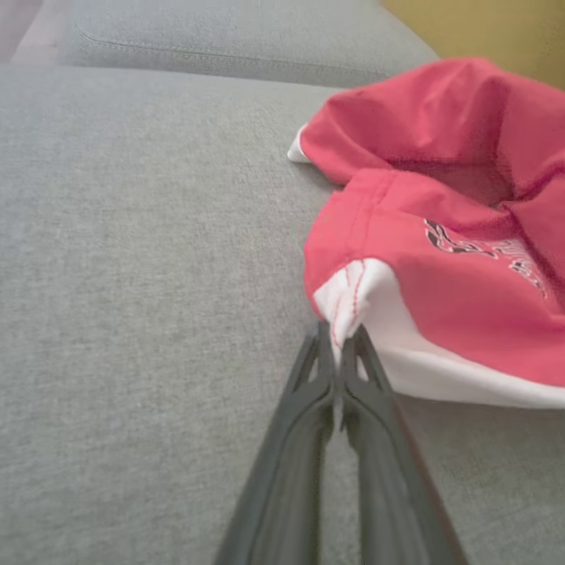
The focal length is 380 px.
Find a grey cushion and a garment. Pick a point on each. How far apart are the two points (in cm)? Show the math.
Grey cushion: pixel (313, 41), depth ≈ 49.2 cm
Garment: pixel (515, 181), depth ≈ 18.5 cm
Offset across the image ≈ 30.1 cm
Depth offset = 49.2 − 18.5 = 30.7 cm
Straight-line distance = √(offset across the image² + depth offset²) = √(30.1² + 30.7²) = 43.0 cm
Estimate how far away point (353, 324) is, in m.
0.095
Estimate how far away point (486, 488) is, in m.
0.128
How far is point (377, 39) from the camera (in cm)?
54.3
